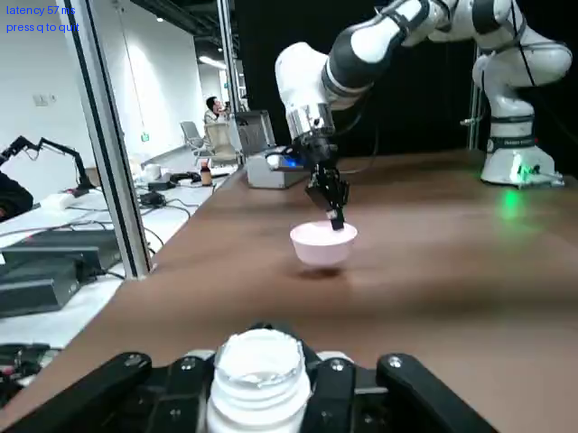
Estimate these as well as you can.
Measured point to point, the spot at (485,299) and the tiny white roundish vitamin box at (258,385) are 0.537 metres apart.
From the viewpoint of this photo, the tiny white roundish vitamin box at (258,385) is 0.095 metres away.
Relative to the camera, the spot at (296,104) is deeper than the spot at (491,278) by 0.147 metres.
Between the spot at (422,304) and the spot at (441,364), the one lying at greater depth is the spot at (422,304).
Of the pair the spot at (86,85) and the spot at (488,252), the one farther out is the spot at (488,252).
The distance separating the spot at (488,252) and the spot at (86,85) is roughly 0.749 metres.
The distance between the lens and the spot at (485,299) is 0.529 metres.
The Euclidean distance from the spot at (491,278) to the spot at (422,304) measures 0.149 metres.
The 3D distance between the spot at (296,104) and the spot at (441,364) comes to 0.550 metres.
